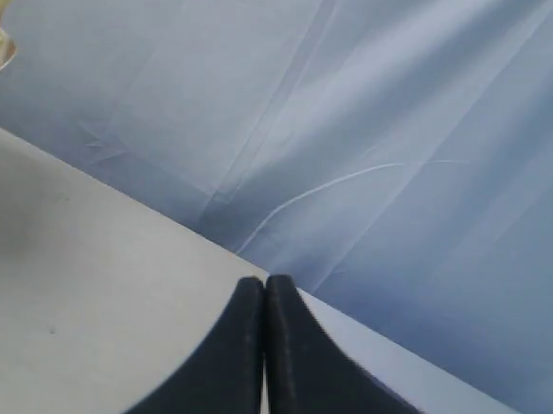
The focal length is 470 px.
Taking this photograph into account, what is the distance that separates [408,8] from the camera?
75.3 centimetres

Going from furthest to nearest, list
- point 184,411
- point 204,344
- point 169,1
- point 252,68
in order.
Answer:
point 252,68
point 169,1
point 204,344
point 184,411

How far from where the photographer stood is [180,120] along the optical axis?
80.8 centimetres

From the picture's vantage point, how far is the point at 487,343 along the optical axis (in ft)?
3.631

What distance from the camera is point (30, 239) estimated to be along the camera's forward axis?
0.513 metres

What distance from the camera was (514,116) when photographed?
84.8cm

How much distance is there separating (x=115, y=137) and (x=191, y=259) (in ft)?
0.899

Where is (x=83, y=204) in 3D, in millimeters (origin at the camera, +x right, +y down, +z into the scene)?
(-263, -3, 634)

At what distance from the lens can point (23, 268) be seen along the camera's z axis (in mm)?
474

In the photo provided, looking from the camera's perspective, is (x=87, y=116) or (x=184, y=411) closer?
(x=184, y=411)

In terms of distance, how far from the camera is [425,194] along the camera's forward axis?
3.009ft

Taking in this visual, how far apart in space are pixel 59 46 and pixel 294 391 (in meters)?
0.800

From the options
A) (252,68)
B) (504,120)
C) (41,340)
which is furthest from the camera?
(504,120)

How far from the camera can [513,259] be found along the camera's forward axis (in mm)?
1006

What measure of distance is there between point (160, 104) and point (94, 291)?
1.264 ft

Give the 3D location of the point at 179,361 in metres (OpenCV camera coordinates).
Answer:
(-0.106, 0.169, 0.519)

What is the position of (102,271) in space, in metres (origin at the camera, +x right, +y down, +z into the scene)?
(-0.204, 0.076, 0.550)

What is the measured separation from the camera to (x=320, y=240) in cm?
95.3

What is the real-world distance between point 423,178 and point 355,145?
0.499ft

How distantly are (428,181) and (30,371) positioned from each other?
0.736 m

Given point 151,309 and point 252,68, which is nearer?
point 151,309

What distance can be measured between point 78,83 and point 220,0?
0.891ft
